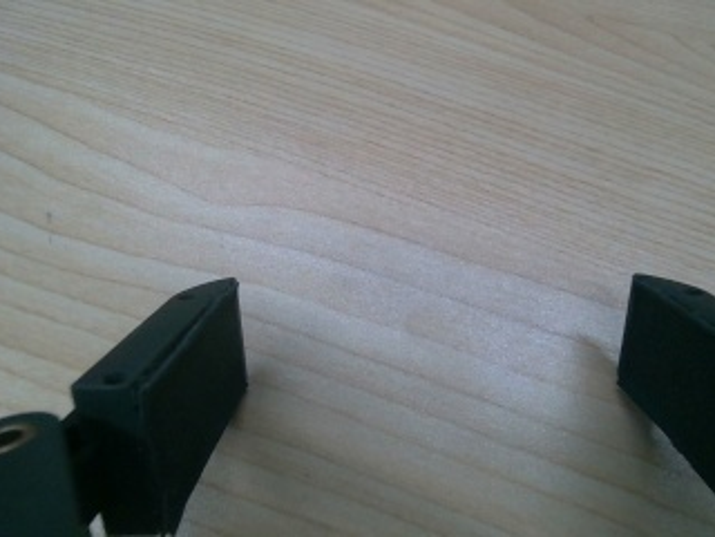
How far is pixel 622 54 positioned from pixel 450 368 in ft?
0.413

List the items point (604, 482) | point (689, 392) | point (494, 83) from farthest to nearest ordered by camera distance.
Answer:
point (494, 83) → point (604, 482) → point (689, 392)

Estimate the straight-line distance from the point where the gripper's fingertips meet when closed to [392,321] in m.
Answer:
0.013

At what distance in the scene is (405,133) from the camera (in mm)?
145

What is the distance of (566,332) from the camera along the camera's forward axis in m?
0.117

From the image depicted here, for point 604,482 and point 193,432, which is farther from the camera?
point 604,482

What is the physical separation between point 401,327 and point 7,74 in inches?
5.71

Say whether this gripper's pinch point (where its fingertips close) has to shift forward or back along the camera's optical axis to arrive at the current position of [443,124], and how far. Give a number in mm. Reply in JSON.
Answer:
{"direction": "forward", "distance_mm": 35}

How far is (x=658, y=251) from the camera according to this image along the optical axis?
125mm

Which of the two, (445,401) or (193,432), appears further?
(445,401)

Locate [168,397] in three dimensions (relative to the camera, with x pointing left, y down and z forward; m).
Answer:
(0.025, 0.017, 0.066)

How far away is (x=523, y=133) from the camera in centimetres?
14.4

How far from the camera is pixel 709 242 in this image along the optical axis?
4.94 inches

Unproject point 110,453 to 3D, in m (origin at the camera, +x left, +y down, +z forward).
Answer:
(0.031, 0.023, 0.063)

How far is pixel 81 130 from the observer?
0.147m

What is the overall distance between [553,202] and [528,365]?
0.158 feet

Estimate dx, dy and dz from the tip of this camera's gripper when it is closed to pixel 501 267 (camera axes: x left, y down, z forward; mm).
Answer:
(-21, -7, 14)

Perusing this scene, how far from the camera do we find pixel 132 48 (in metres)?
0.162

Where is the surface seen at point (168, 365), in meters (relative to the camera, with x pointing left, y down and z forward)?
(0.025, 0.013, 0.066)

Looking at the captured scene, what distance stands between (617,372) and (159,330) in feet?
0.317

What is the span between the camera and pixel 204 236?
5.18 inches

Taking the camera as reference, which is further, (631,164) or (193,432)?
(631,164)

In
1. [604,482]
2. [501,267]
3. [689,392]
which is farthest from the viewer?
[501,267]

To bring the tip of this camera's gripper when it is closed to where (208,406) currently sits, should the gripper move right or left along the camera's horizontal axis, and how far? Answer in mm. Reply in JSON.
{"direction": "left", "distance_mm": 40}

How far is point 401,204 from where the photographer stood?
0.134 meters

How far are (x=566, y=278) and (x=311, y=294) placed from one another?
0.066 m

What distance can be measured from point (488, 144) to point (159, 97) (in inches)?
3.98
